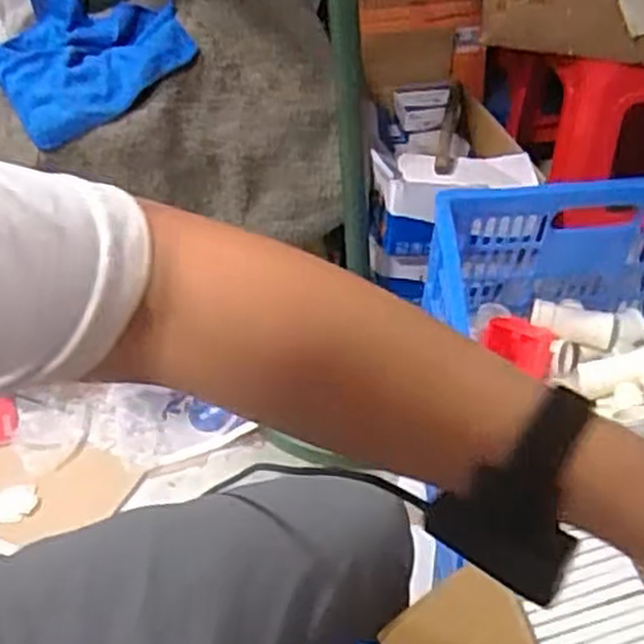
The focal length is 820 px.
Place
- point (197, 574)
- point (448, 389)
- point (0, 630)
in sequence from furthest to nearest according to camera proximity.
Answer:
point (197, 574) → point (0, 630) → point (448, 389)

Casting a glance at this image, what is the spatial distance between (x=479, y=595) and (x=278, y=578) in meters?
0.131

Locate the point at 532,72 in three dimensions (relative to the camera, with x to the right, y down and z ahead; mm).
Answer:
(390, -459, 1486)

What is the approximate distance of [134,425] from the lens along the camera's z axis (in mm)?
1352

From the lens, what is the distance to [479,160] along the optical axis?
4.345 feet

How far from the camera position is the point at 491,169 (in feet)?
4.256

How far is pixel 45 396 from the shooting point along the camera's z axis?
1375 mm

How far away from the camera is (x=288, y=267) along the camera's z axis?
0.341m

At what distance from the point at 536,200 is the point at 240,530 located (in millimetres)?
643

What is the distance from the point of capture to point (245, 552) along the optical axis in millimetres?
554

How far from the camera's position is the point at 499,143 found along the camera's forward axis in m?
1.418

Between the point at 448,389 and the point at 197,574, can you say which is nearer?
the point at 448,389

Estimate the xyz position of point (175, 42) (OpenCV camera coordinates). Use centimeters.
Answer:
(-20.2, -39.3, 118.8)

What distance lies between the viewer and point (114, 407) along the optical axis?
135.8 cm

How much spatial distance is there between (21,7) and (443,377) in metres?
1.330

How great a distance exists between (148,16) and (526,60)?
66.6cm

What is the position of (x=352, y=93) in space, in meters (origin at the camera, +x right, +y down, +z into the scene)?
(0.050, -0.347, 1.252)

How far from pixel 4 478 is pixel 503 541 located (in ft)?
3.569

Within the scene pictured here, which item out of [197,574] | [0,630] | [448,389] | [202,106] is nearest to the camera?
[448,389]

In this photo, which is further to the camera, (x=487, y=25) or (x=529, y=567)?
(x=487, y=25)

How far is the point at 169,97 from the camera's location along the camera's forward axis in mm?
1197

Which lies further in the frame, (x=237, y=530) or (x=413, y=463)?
(x=237, y=530)

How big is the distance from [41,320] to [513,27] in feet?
3.541
